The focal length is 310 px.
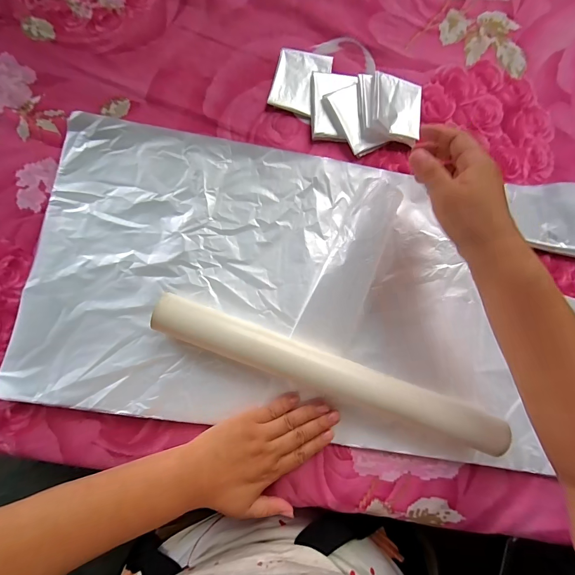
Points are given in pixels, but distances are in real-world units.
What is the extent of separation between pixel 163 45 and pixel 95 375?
15.52 inches

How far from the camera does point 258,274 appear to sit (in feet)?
1.12

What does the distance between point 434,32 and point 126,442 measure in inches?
24.16

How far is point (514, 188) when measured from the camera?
14.62 inches

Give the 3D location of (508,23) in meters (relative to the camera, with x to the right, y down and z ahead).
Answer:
(0.296, -0.353, 0.419)

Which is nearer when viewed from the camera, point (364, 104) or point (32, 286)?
point (32, 286)

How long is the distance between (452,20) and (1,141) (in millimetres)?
575

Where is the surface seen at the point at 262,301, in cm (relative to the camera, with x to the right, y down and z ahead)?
(-2.7, 1.5, 33.6)

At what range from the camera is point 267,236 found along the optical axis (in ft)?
1.15

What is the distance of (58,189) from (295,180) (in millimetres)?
257

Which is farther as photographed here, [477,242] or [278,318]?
[278,318]

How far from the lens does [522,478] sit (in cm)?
33.0

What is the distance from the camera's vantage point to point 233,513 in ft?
0.95

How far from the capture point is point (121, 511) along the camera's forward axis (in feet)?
0.79

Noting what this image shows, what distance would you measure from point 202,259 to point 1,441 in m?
0.27

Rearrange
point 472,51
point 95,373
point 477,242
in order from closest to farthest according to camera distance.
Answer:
point 477,242 < point 95,373 < point 472,51

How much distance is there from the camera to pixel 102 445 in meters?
0.32

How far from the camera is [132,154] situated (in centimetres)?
35.1

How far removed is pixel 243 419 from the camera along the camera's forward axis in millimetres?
306

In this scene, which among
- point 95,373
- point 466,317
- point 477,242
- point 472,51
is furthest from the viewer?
point 472,51

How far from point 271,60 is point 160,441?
45.9 centimetres

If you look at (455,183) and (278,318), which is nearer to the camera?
(455,183)

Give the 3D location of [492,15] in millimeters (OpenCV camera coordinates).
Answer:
(274, -364, 419)
